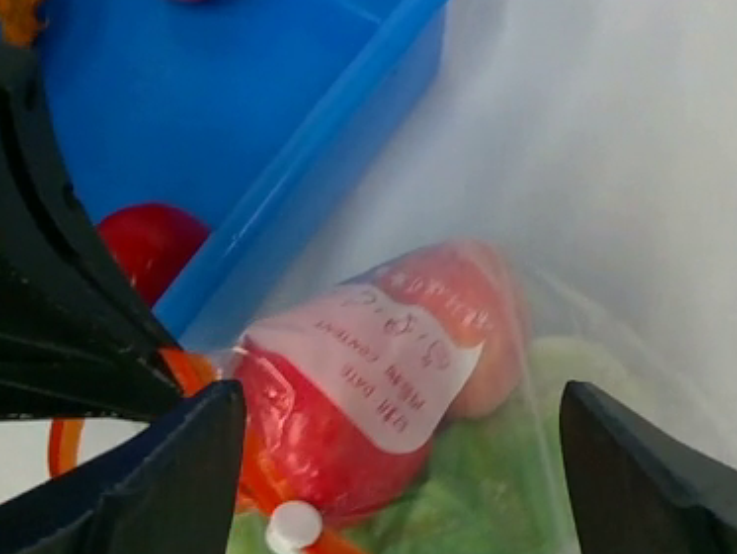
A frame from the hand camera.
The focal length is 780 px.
Q1. Does the slider at <291, 529> lie farther from the camera than the spot at <728, 394>?
A1. nope

Q2. depth of the red fruit at <342, 426>
A rough figure will do.
A2. roughly 0.25 metres

Q3. How far does the spot at <271, 277> lie from the point of view of this shot? A rough figure will do.
A3. roughly 0.44 metres

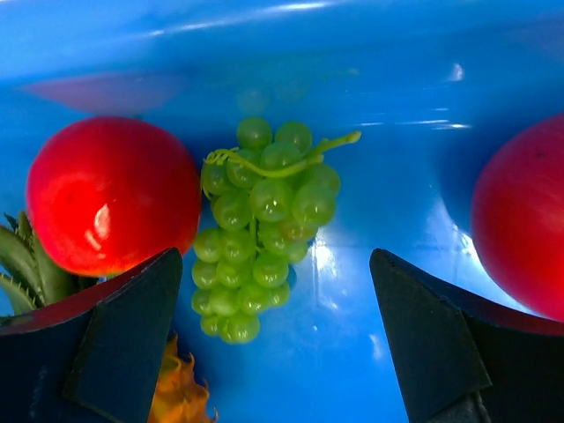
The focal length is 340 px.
Q4. Does the spot at <539, 126> lie farther from the camera than the spot at <545, 49>?
A4. nope

Q5. depth of the spot at <373, 189>
A rough figure will do.
A5. roughly 0.18 metres

Q6. How far does the spot at <118, 46> lie from the point of view of this shot? A rough figure will do.
A6. roughly 0.17 metres

